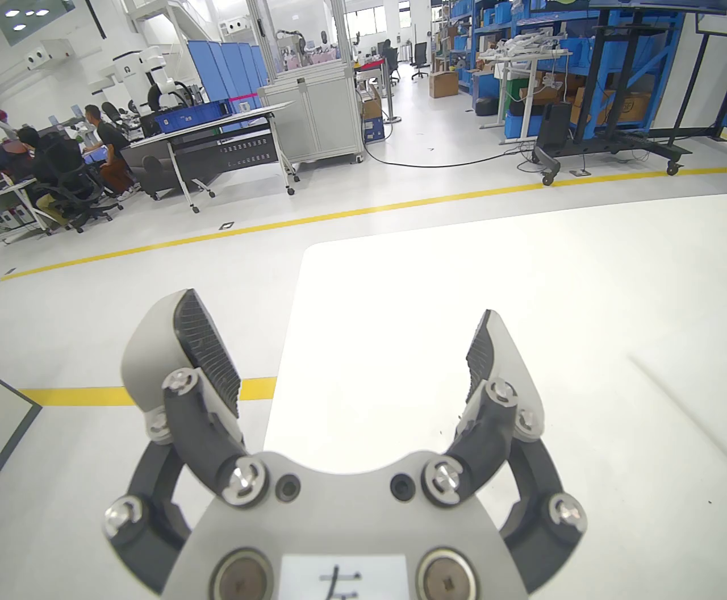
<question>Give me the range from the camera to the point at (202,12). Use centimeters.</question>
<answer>That's 422.7 cm.</answer>
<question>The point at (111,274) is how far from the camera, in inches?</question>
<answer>Its depth is about 86.2 in.</answer>
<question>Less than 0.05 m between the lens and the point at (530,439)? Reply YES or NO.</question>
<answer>NO</answer>
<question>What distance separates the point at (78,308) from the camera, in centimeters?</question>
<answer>Maybe 191.5 cm.</answer>
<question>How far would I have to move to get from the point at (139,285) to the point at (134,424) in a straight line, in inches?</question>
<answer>That's roughly 49.3 in.</answer>
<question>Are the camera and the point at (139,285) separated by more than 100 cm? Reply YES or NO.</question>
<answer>YES</answer>
